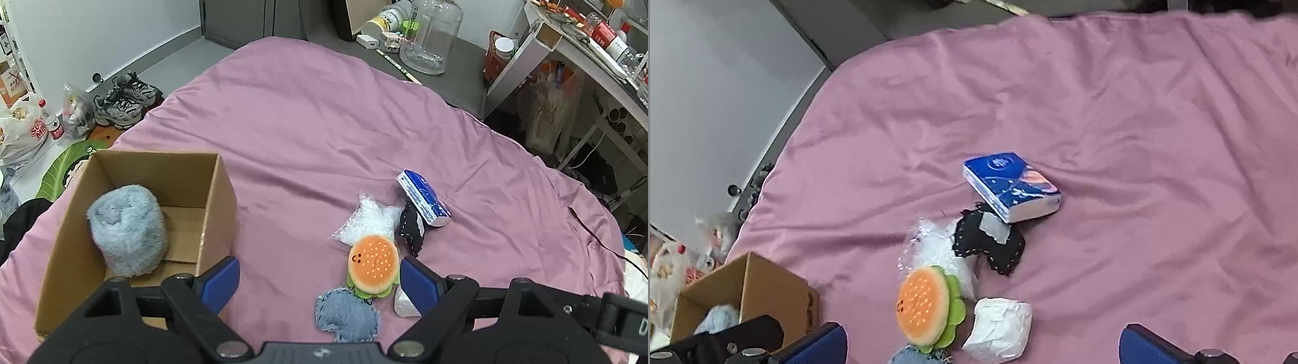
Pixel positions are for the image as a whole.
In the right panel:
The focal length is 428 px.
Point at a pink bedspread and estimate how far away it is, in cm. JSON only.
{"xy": [1169, 144], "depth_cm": 31.0}
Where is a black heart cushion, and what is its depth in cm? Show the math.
Pixel: (992, 244)
Opposite edges: (955, 224), (1022, 252)
Size in the image = sqrt((1022 - 955)^2 + (252 - 224)^2) = 73 px
True size: about 5.7 cm
Depth = focal length * true size / size in the image = 428 * 5.7 / 73 = 33.4 cm
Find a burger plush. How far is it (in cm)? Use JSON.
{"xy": [927, 307], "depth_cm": 29.4}
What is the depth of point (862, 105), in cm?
54.4
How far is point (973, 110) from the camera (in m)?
0.440
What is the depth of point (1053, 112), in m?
0.393
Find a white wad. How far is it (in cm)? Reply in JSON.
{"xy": [998, 331], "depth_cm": 27.4}
